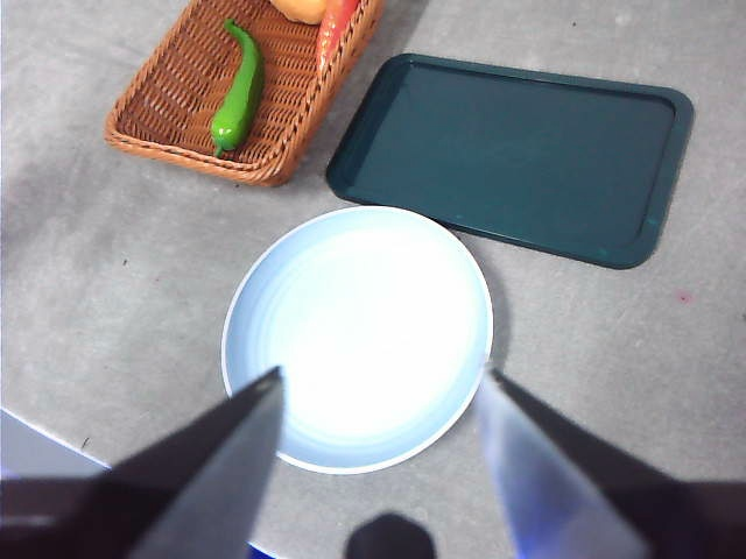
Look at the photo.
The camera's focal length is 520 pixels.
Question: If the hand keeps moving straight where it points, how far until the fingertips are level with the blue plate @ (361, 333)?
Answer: 24.4 cm

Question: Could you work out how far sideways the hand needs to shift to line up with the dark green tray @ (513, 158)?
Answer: right by 10.4 cm

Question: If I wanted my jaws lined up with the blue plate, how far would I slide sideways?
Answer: left by 1.6 cm

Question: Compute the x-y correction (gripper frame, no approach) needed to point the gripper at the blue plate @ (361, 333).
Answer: left by 1.6 cm / down by 10.8 cm

